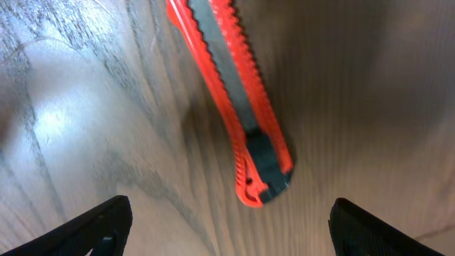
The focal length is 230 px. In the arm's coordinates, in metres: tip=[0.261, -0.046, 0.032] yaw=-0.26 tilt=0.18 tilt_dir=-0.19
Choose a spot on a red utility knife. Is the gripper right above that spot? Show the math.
Red utility knife: at (204, 18)
Going straight down, the gripper lands at: (213, 152)
Error right in the picture ≈ -0.003 m
Error up in the picture ≈ 0.072 m
Picture right, in the arm's axes = (cos(yaw), sin(yaw)) = (cos(-0.26), sin(-0.26)) = (0.966, -0.257)
Picture up, in the arm's axes = (-sin(yaw), cos(yaw)) = (0.257, 0.966)
Move = error right × picture right + error up × picture up = -0.003 × (0.966, -0.257) + 0.072 × (0.257, 0.966) = (0.016, 0.070) m
Goal = tip + move = (0.261, -0.046) + (0.016, 0.070) = (0.277, 0.024) m
Distance to move = √(0.016² + 0.070²) = 0.072 m
Lined up (within 0.02 m)? 0.072 ≥ 0.02, so no
